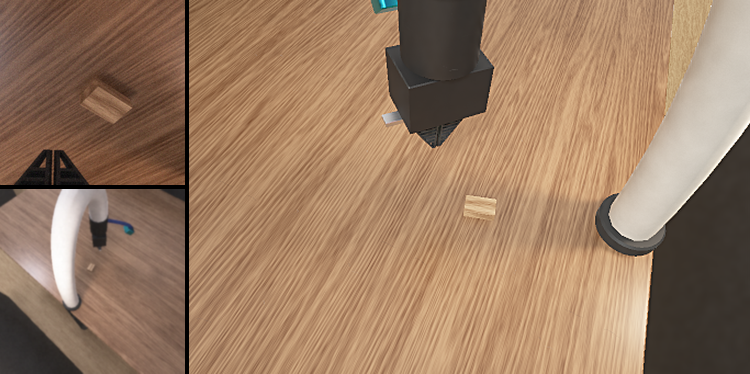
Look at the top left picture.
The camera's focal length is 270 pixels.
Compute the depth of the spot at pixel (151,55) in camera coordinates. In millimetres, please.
242
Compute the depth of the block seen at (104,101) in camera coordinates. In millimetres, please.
252
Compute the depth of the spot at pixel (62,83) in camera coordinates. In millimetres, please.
251
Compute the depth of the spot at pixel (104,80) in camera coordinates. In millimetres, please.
253
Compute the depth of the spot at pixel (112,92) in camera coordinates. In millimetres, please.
252
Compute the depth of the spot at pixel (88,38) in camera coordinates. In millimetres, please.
226
